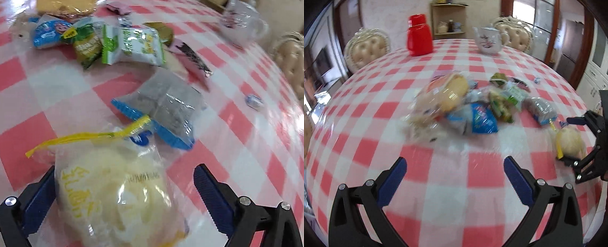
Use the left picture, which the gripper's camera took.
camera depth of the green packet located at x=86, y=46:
16.3 cm
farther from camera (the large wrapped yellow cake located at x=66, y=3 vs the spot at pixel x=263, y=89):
the spot at pixel x=263, y=89
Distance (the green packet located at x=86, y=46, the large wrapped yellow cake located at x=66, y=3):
9.5 cm
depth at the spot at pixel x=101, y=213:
7.0 cm
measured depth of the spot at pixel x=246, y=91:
27.3 cm
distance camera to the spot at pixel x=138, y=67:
20.2 cm
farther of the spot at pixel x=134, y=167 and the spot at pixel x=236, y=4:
the spot at pixel x=236, y=4
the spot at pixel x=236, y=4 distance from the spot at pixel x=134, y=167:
52.9 cm
